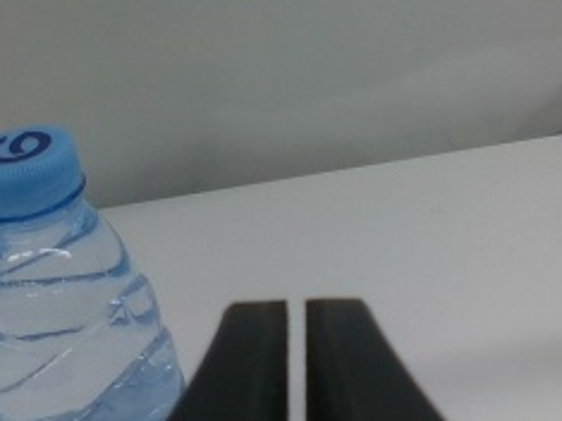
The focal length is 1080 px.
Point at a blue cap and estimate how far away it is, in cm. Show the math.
Location: (20, 166)
Edges: (11, 130), (33, 216)
Span in pixels = sqrt((33 - 11)**2 + (216 - 130)**2) = 89 px
Real span ~ 2.4 cm
Distance from the camera = focal length * real span / span in pixels = 1080 * 2.4 / 89 = 29.1 cm
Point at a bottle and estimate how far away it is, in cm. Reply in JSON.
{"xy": [75, 379], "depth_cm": 28.9}
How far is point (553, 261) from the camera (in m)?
0.50
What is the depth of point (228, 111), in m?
0.62
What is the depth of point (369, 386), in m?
0.09
